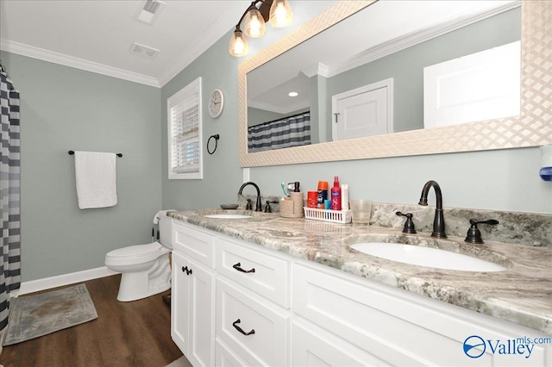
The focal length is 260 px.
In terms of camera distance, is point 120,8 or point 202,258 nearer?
point 202,258

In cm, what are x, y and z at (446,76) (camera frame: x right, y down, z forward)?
(64, -40, 96)

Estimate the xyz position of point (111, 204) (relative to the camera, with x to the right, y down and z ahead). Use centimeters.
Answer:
(-193, 25, 300)

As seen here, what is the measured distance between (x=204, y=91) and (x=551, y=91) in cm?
241

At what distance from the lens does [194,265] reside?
1375mm

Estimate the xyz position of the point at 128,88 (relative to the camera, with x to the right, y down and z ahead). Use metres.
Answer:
(-1.85, -1.20, 3.22)

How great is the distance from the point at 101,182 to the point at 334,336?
3149 millimetres

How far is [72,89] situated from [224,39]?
1918 millimetres

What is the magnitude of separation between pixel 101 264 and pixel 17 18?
250 centimetres

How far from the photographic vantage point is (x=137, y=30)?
2.34 metres

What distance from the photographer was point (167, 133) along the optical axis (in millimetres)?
3271

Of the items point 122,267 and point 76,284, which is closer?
point 122,267

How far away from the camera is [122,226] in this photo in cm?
315

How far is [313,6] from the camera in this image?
146 centimetres

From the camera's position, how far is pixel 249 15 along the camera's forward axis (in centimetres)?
158

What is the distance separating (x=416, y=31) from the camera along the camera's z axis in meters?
1.06

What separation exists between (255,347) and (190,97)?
2.56 m

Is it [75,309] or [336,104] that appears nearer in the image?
[336,104]

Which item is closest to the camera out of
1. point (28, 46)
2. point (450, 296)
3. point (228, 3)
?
point (450, 296)

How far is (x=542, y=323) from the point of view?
14.7 inches

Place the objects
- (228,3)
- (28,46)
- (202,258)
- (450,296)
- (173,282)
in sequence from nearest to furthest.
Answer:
(450,296) < (202,258) < (173,282) < (228,3) < (28,46)

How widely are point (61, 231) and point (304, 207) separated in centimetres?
285

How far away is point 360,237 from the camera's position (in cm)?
95
